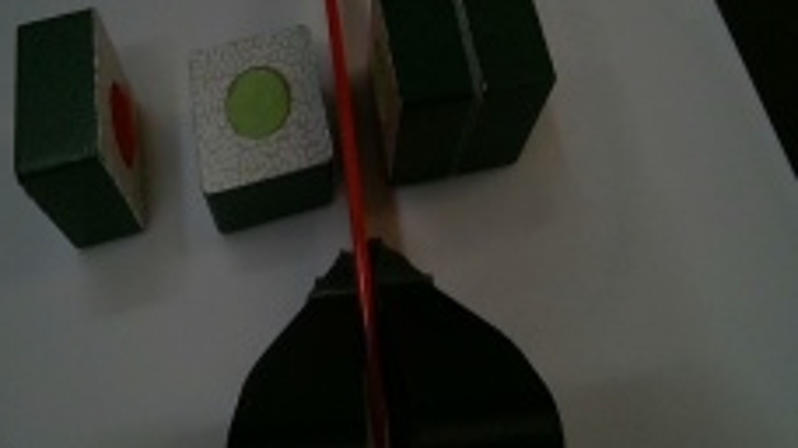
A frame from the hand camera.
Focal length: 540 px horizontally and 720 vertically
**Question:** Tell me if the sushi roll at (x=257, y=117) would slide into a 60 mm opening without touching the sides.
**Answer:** yes

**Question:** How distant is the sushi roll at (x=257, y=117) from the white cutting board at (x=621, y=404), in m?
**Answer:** 0.110

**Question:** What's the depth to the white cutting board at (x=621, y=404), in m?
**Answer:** 0.140

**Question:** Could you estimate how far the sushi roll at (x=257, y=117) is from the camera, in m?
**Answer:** 0.140

